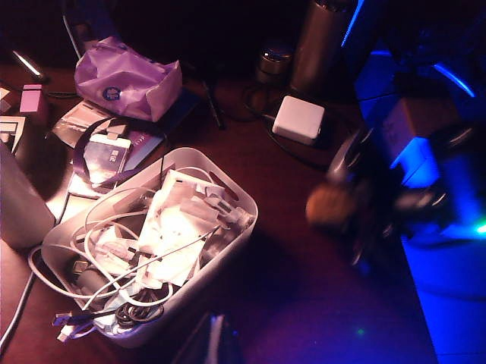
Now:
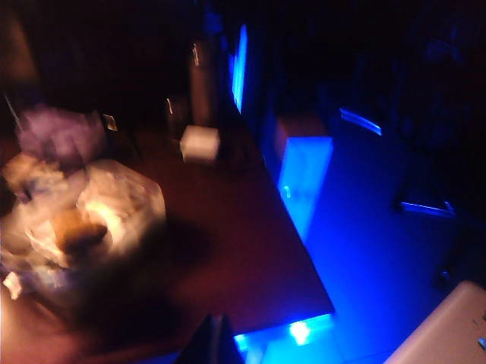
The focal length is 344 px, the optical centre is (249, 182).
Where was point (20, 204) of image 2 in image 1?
[76, 177]
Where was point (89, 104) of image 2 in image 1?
[162, 34]
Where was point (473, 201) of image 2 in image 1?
out of view
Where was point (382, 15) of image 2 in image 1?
out of view
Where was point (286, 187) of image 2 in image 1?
hidden
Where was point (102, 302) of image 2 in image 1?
[167, 339]
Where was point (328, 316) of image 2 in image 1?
out of view
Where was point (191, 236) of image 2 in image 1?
[279, 261]
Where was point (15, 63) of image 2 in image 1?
out of view
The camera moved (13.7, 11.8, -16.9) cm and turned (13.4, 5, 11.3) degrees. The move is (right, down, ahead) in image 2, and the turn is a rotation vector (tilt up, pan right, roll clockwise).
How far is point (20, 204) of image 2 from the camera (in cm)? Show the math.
Same point in image 1: (76, 177)
Lens distortion: small
Without the rotation = (76, 177) rotated by (-13.4, -5, -11.3) degrees = (40, 301)
Disparity in y = 301 - 204 = 97 px
Pixels from centre = 301 - 182 = 119 px
Depth = (focal length * move down - pixels from centre * move ahead) / disparity = (344 * 11.8 - 119 * (-16.9)) / 97 = (4059.2 - (-2011.1)) / 97 = 6070.3 / 97 = 62.6 cm
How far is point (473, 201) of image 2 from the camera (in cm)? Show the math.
Same point in image 1: out of view, so can't triangulate
Estimated depth: about 154.3 cm
